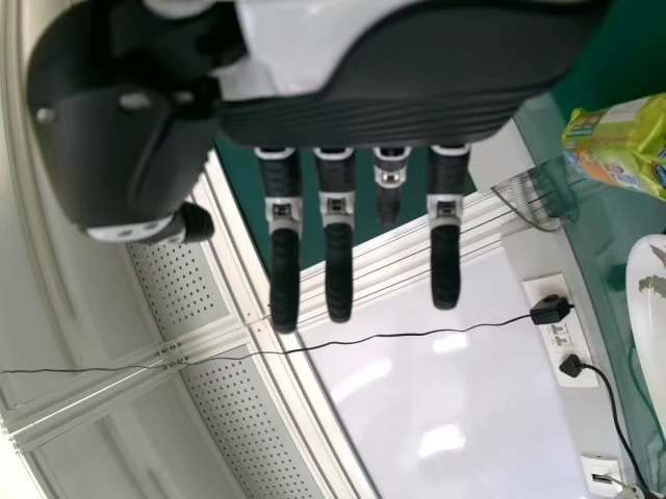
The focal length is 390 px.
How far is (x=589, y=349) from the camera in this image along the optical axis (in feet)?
1.908

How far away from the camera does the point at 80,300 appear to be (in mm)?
754

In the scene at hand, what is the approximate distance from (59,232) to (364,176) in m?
0.706

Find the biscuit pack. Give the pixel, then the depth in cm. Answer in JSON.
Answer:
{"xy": [624, 146], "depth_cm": 16.5}

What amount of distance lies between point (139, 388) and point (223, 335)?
0.770ft

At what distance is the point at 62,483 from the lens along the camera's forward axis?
511 mm

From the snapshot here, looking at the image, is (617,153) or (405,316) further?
(405,316)

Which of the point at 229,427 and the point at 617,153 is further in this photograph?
the point at 229,427

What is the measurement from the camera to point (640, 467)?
52.0 centimetres

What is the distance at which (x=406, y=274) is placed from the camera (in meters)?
0.755

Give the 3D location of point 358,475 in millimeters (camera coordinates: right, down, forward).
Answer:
(8, 514, 811)

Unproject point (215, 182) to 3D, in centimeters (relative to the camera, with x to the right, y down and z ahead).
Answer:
(-31.0, -15.1, 83.7)

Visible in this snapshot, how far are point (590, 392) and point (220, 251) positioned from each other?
2.636 ft

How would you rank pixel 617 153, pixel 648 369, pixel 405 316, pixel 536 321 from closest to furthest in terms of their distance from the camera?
pixel 617 153, pixel 648 369, pixel 536 321, pixel 405 316

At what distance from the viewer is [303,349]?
833 millimetres

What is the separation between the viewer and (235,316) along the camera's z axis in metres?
0.856

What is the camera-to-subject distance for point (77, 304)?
74.3 cm

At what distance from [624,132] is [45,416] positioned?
897 millimetres
